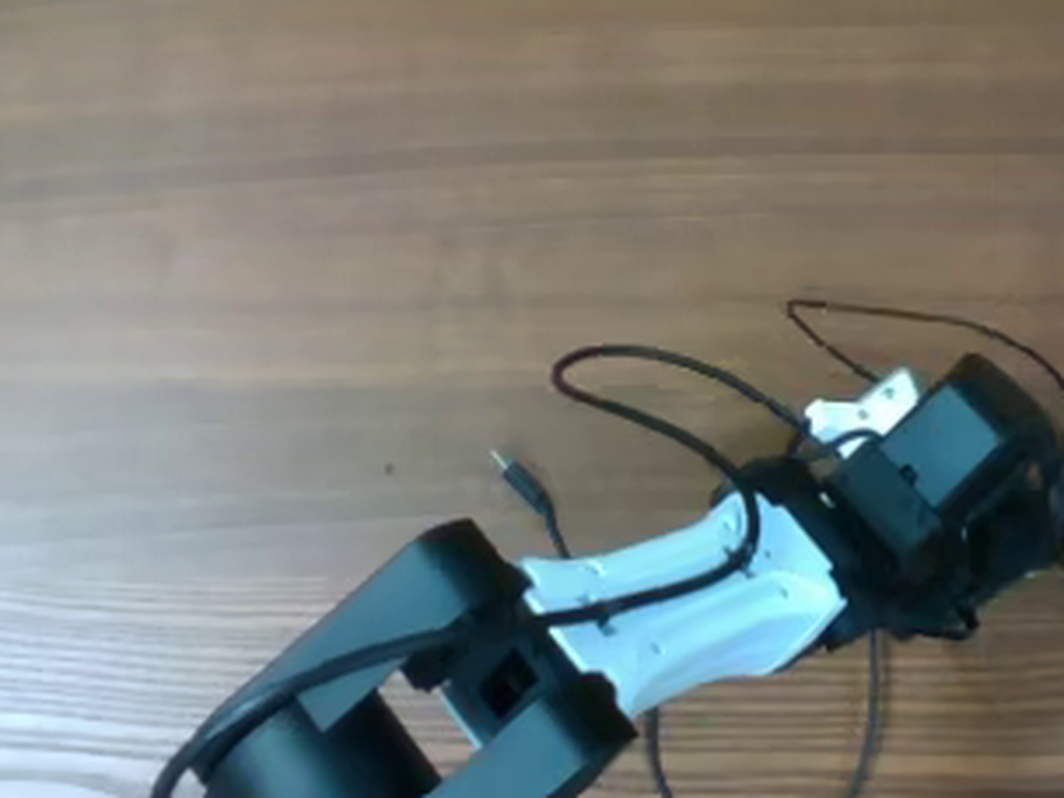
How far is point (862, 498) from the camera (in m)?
0.705
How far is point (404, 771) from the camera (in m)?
0.501
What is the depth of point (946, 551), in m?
0.757
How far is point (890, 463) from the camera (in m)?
0.697
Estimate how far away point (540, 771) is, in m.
0.468
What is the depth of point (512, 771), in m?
0.470
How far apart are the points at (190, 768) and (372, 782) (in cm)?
5.9
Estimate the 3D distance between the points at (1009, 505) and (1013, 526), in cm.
1.1
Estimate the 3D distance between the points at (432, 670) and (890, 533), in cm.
25.2
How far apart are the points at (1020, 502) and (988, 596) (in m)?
0.052
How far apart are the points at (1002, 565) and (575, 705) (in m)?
0.376
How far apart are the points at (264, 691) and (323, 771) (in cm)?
3.1
